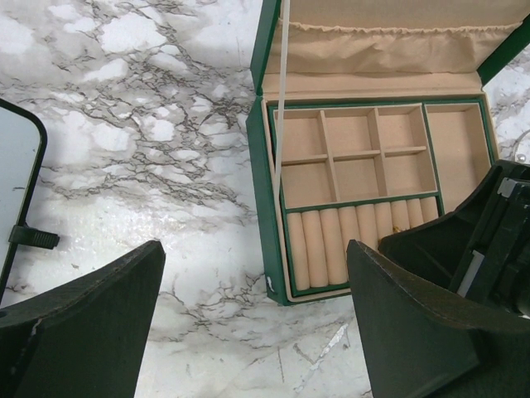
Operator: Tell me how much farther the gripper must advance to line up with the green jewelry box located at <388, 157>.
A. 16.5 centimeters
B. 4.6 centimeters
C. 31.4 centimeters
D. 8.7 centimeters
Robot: A
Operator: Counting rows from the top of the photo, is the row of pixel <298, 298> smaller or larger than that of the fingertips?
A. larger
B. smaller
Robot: A
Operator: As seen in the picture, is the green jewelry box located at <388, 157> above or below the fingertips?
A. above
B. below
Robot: A
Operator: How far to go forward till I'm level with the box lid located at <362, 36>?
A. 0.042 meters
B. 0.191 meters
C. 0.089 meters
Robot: B
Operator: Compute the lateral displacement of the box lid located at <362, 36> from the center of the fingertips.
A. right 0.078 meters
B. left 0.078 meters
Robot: A
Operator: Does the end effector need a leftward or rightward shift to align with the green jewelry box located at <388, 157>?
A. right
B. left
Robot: A
